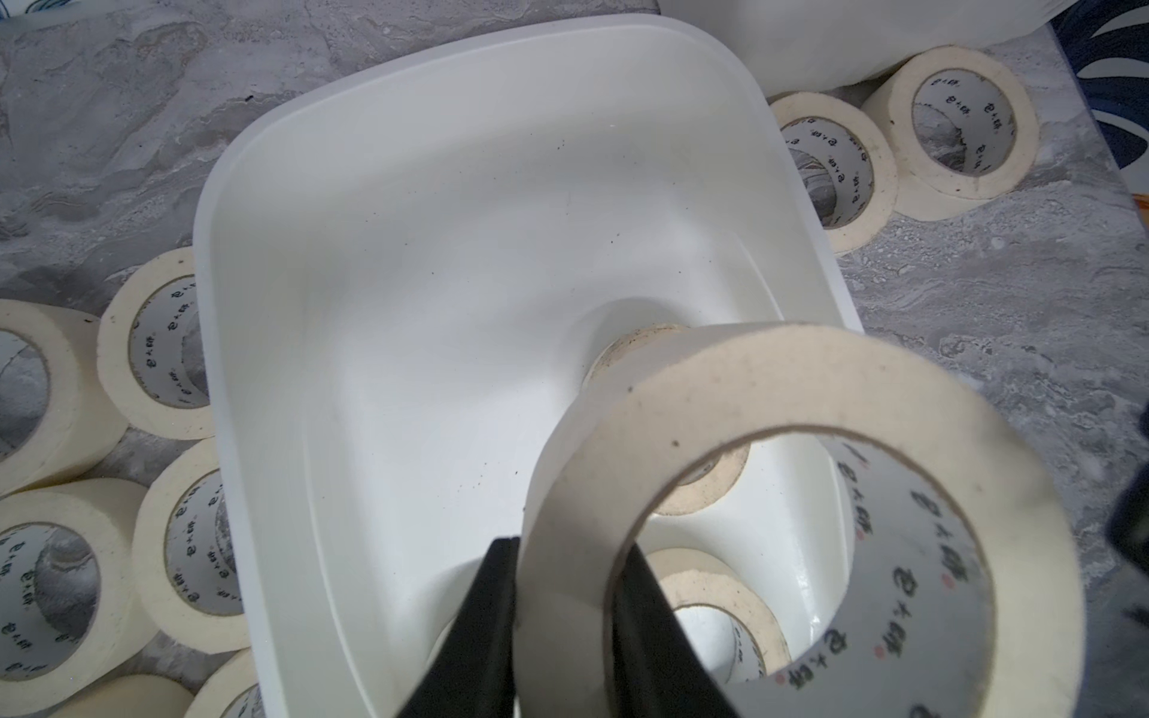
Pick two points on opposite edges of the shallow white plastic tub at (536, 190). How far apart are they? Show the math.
True span: about 32.7 cm
Edge pixels: (221, 454), (818, 219)
Span in pixels = sqrt((818 - 221)^2 + (454 - 219)^2) = 642 px
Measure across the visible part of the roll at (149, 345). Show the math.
True span: about 10.2 cm
Edge pixels: (140, 267), (160, 435)
Span in pixels = sqrt((160 - 140)^2 + (435 - 267)^2) = 169 px
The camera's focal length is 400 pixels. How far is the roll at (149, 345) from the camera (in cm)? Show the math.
Depth = focal length * true span / span in pixels = 400 * 10.2 / 169 = 24.1 cm
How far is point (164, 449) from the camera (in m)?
0.278
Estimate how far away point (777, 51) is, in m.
0.255
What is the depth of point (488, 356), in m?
0.292
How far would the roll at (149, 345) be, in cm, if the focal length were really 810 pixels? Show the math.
Depth = focal length * true span / span in pixels = 810 * 10.2 / 169 = 48.9 cm
